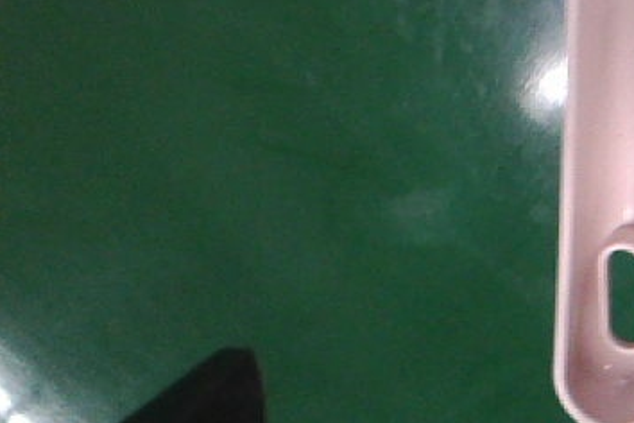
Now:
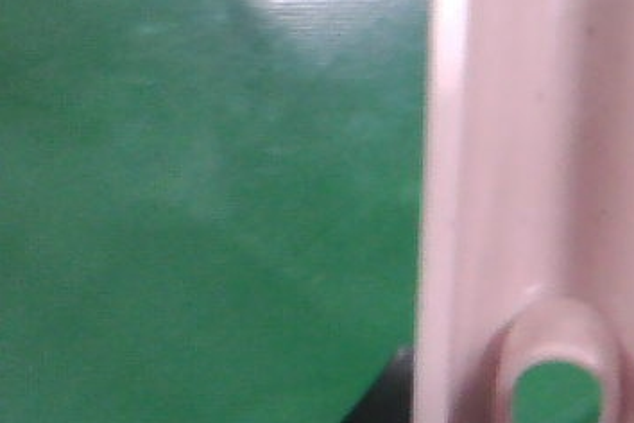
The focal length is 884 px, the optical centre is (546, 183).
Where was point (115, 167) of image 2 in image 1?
[404, 206]
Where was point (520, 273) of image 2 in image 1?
[578, 219]
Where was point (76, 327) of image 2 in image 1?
[379, 311]
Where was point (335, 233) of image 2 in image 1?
[527, 246]
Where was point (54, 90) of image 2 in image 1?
[373, 161]
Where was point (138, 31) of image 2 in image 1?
[418, 125]
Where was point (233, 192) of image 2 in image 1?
[468, 220]
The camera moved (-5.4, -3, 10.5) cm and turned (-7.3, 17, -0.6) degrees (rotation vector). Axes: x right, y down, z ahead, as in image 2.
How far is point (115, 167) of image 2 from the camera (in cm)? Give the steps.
Same point in image 1: (404, 206)
Lens distortion: small
Corrected for the turn = (404, 206) rotated by (7.3, -17, 0.6) degrees = (111, 86)
Parallax in y = 86 − 167 = -81 px
Pixels from centre = 86 − 183 = -97 px
Depth = (focal length × move down − pixels from centre × move ahead) ÷ parallax = (884 × (-3) − (-97) × 10.5) ÷ (-81) = (-2652 − (-1018.5)) ÷ (-81) = -1633.5 ÷ (-81) = 20.2 cm
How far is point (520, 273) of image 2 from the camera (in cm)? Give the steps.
Same point in image 1: (578, 219)
Lens distortion: small
Corrected for the turn = (578, 219) rotated by (7.3, -17, 0.6) degrees = (310, 104)
Parallax in x = 310 − 520 = -210 px
Pixels from centre = 310 − 546 = -236 px
Depth = (focal length × move right − pixels from centre × move ahead) ÷ parallax = (884 × (-5.4) − (-236) × 10.5) ÷ (-210) = (-4773.6 − (-2478)) ÷ (-210) = -2295.6 ÷ (-210) = 10.9 cm
